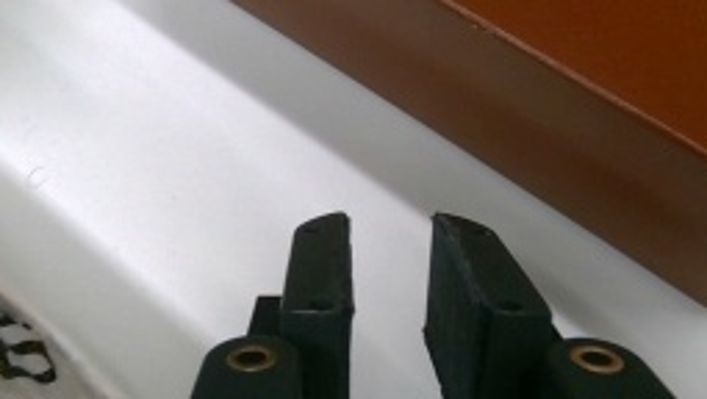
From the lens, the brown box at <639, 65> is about 110 millimetres away.
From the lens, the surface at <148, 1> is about 184 millimetres away.
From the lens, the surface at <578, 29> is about 114 millimetres away.
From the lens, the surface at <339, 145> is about 162 millimetres away.
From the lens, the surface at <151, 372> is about 141 millimetres away.
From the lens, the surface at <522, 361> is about 77 millimetres away.
